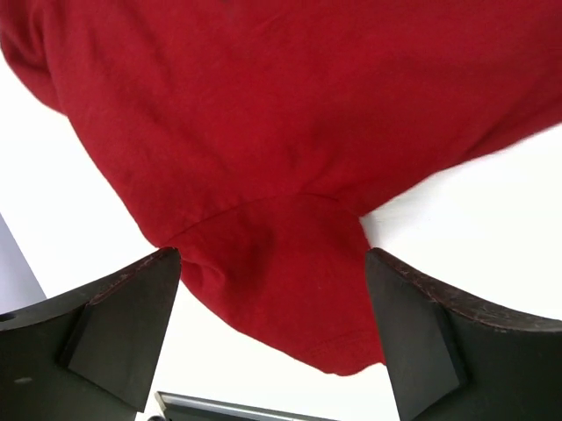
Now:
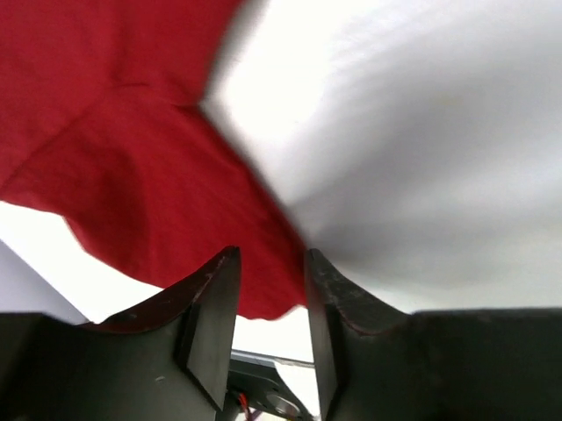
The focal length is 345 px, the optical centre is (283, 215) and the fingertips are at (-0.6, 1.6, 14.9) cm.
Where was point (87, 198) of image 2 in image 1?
[236, 259]
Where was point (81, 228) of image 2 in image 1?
[224, 281]
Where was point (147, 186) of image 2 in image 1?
[278, 258]
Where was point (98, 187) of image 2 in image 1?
[248, 253]
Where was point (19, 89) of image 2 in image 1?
[209, 175]
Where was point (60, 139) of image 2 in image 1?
[227, 213]
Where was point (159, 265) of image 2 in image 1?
[262, 320]
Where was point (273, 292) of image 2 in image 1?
[356, 352]
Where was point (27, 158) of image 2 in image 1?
[198, 222]
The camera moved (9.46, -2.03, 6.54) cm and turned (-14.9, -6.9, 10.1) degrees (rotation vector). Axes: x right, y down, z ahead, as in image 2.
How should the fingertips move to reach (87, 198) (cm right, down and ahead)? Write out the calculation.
Same point in image 1: (236, 259)
Lens distortion: small
Without the rotation = (236, 259) rotated by (14.9, 6.9, -10.1) degrees = (278, 173)
Disparity in x = 278 - 87 = 191 px
Pixels from centre = 278 - 283 = -5 px
Depth = (focal length · move right - pixels from centre · move ahead) / disparity = (345 · 9.46 - (-5) · 6.54) / 191 = (3263.7 - (-32.7)) / 191 = 3296.4 / 191 = 17.3 cm
Right of the camera = (x - centre x) · depth / focal length = (87 - 283) · 17.3 / 345 = -9.8 cm
Down from the camera = (y - centre y) · depth / focal length = (198 - 215) · 17.3 / 345 = -0.9 cm
Offset = (right, down, depth) - fingertips = (-9.8, -0.9, 17.3) - (-0.6, 1.6, 14.9) = (-9.2, -2.5, 2.4) cm
Would closing now pinch that exact spot? no
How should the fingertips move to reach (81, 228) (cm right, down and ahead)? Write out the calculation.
Same point in image 1: (224, 281)
Lens distortion: small
Without the rotation = (224, 281) rotated by (14.9, 6.9, -10.1) degrees = (271, 196)
Disparity in x = 271 - 81 = 190 px
Pixels from centre = 271 - 283 = -12 px
Depth = (focal length · move right - pixels from centre · move ahead) / disparity = (345 · 9.46 - (-12) · 6.54) / 190 = (3263.7 - (-78.48)) / 190 = 3342.18 / 190 = 17.6 cm
Right of the camera = (x - centre x) · depth / focal length = (81 - 283) · 17.6 / 345 = -10.3 cm
Down from the camera = (y - centre y) · depth / focal length = (228 - 215) · 17.6 / 345 = 0.7 cm
Offset = (right, down, depth) - fingertips = (-10.3, 0.7, 17.6) - (-0.6, 1.6, 14.9) = (-9.7, -0.9, 2.7) cm
Would closing now pinch that exact spot? no
